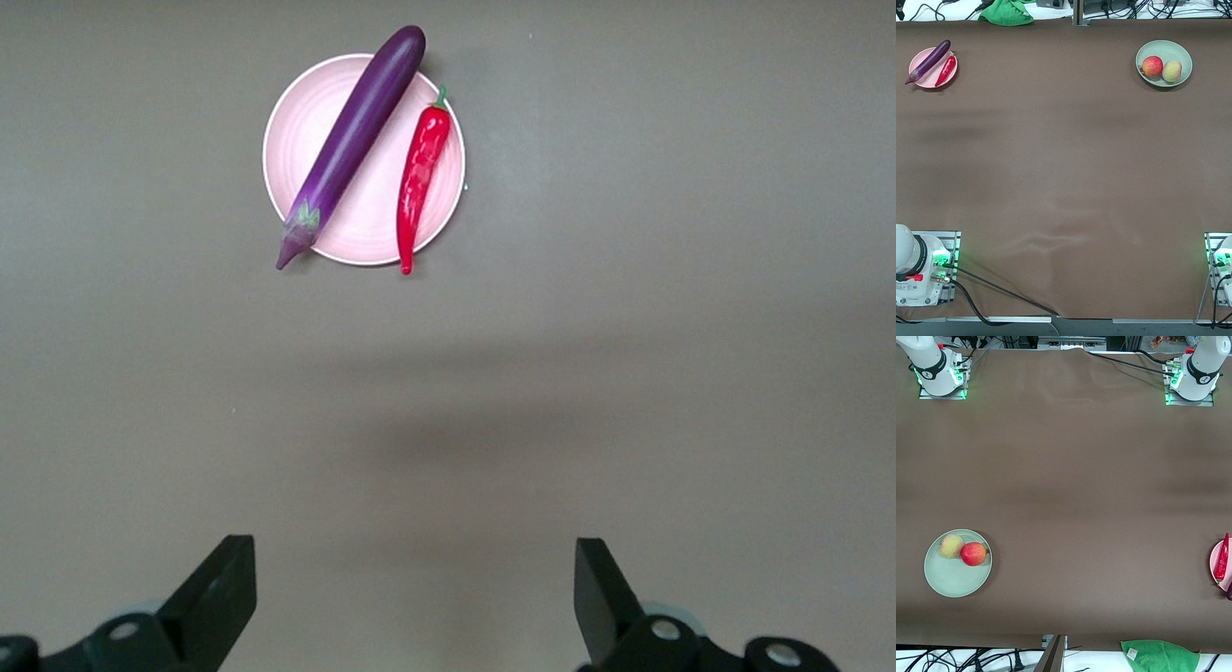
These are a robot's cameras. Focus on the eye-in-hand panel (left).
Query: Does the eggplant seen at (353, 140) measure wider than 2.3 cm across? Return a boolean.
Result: True
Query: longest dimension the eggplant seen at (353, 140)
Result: 24.9 cm.
